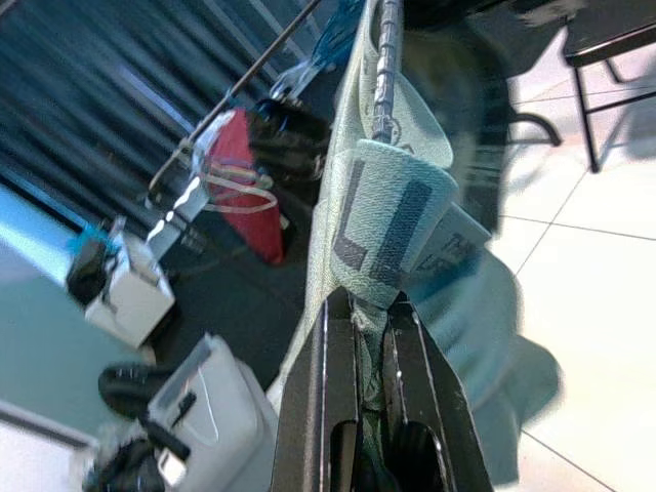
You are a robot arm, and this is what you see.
The spot at x=435, y=444: less than 4 centimetres from camera? Answer: no
Please give distance of the spot at x=435, y=444 from the spot at x=199, y=416. Answer: approx. 115.8 centimetres
Say the depth of the spot at x=292, y=428. Answer: approx. 7.0 centimetres
